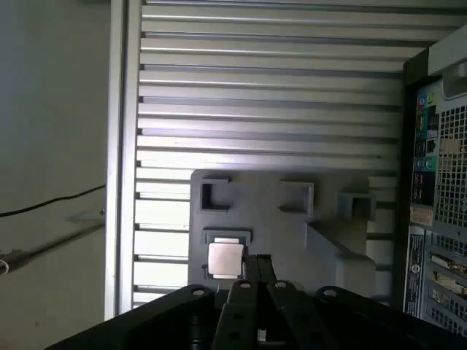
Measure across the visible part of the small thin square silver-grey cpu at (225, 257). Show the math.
Actual span ~ 4.2 cm
Edge pixels: (225, 279), (226, 244)
Apparent span = sqrt((226 - 225)**2 + (279 - 244)**2) = 35 px
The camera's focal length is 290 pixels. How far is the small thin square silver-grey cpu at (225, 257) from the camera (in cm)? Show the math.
Distance = focal length * actual span / apparent span = 290 * 4.2 / 35 = 34.8 cm
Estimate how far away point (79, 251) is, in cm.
121.2
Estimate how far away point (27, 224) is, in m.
1.223
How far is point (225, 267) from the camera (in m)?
0.339
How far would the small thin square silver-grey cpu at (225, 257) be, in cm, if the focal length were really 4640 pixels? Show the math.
Distance = focal length * actual span / apparent span = 4640 * 4.2 / 35 = 556.8 cm
